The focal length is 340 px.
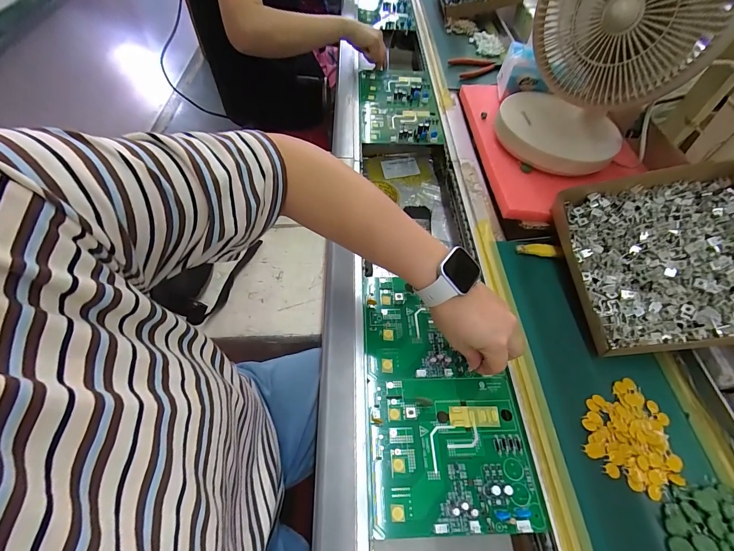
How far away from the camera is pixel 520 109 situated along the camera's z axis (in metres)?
0.555

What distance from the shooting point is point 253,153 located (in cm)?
29.8

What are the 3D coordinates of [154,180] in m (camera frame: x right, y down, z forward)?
(-0.149, -0.067, 0.236)

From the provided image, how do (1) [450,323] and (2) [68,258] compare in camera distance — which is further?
(1) [450,323]

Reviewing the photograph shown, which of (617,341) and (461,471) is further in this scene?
(617,341)

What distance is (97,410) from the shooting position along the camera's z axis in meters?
0.189

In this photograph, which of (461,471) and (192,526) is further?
(461,471)

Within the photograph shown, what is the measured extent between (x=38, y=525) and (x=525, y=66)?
0.768 meters

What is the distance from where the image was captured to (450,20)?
88.0cm

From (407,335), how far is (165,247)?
0.270 m

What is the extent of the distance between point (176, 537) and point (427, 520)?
207mm

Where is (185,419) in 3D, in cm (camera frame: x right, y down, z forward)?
(-12.9, 10.2, 23.9)

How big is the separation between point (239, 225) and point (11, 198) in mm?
138

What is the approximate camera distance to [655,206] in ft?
1.449

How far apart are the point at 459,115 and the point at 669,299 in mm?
471

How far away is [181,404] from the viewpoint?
0.789 feet

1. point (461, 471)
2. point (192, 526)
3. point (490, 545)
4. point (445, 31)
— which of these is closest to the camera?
point (192, 526)

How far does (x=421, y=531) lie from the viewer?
0.302 m

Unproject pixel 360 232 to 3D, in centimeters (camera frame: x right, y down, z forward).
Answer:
(-0.6, -4.1, 32.0)

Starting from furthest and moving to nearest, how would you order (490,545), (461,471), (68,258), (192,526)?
1. (490,545)
2. (461,471)
3. (192,526)
4. (68,258)

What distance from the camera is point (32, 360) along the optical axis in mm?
174

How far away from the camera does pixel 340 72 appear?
0.752 m

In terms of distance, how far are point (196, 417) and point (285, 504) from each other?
446 millimetres
